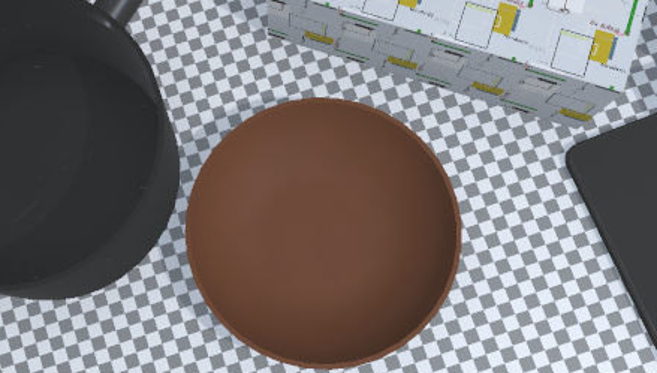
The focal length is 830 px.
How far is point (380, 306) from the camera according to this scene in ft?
1.654

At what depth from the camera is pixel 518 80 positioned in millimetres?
500

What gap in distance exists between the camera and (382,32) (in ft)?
1.609

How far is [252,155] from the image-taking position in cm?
51.2

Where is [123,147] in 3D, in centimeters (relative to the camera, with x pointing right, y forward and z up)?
(-13.1, 52.2, 2.5)

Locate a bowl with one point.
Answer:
(324, 232)

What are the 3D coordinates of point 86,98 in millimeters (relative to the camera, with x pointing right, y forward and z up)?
(-157, 528, 58)

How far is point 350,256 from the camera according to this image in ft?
1.695

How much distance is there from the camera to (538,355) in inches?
20.28

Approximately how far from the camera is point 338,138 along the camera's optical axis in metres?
0.520

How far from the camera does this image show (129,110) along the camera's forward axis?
1.732 ft

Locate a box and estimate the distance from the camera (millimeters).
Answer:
[457, 5], 481 millimeters

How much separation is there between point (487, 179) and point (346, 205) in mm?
89
